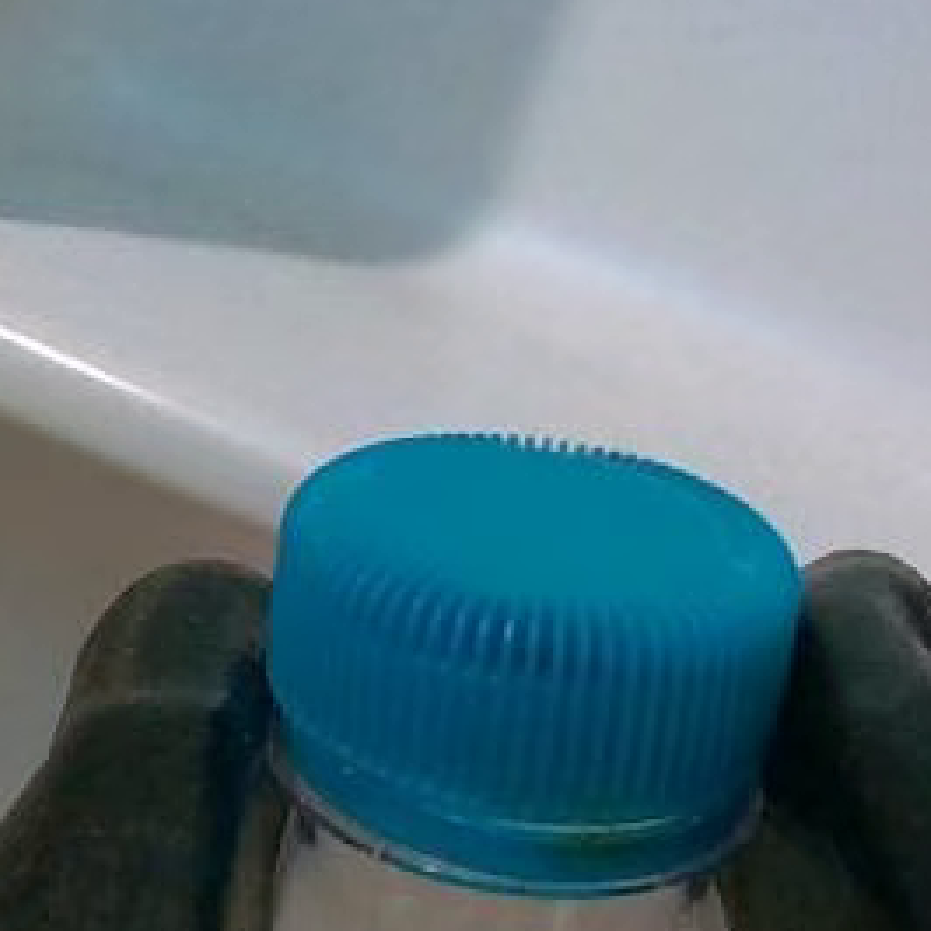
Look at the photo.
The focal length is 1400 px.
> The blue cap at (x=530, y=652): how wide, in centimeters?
2.8 centimeters
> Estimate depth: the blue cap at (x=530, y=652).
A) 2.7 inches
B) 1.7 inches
A
